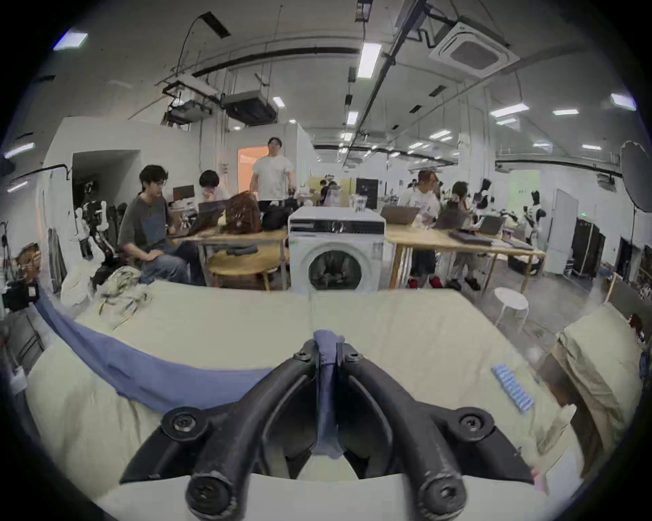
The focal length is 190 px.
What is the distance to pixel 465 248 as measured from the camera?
3.569 feet

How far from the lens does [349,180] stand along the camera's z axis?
689.9 centimetres

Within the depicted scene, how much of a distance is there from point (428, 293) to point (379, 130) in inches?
313.23

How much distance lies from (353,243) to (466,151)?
6222 mm

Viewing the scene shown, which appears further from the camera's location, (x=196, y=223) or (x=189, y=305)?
(x=196, y=223)

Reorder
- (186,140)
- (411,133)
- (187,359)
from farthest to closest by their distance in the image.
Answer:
(411,133) > (186,140) > (187,359)

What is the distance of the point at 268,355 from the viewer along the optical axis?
511mm

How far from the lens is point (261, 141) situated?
506.0 centimetres

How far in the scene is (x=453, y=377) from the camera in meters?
0.403

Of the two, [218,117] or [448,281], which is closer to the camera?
[448,281]

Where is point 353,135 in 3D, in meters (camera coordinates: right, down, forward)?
(1.071, -4.885, 6.557)

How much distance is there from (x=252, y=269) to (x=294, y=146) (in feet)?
17.039

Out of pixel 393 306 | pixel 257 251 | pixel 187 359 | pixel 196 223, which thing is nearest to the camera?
pixel 187 359

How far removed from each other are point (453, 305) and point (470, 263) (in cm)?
158.7

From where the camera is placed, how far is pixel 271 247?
1.901m

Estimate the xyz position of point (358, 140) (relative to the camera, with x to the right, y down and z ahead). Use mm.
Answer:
(1283, -4740, 6673)

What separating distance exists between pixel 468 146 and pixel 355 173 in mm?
4321

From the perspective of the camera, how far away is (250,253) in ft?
5.792

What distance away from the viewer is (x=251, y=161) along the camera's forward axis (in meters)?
5.292

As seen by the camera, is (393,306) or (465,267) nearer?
(393,306)

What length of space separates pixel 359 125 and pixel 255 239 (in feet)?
23.864

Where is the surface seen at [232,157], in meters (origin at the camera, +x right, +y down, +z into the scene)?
(-2.965, -3.257, 5.162)

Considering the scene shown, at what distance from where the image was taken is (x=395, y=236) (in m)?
1.185
